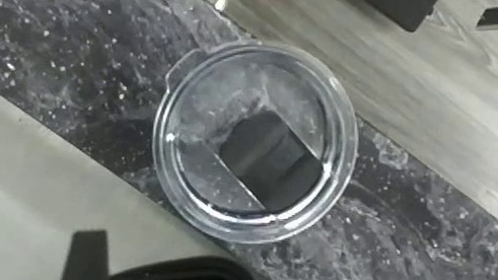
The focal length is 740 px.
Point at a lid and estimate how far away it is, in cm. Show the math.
Position in the image: (255, 123)
Edge pixels: (153, 143), (356, 143)
Apparent span = 356 - 153 = 203 px
Real span ≈ 8.8 cm
Depth = focal length · real span / apparent span = 740 · 8.8 / 203 = 32.1 cm
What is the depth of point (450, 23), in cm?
117.9
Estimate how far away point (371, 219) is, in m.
0.349
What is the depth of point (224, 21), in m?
0.326
